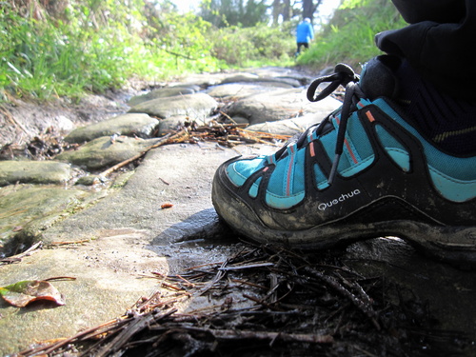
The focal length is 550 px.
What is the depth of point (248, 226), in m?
1.276
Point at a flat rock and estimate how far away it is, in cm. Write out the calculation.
Pixel: (281, 106)
Edges: (228, 109), (340, 104)
Size in pixels = sqrt((340 - 228)^2 + (109 - 104)^2) = 112 px
Real size: about 45.0 cm
Depth = focal length * real size / size in pixels = 550 * 45.0 / 112 = 221.0 cm
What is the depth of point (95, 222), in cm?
139.5
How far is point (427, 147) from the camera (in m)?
1.152
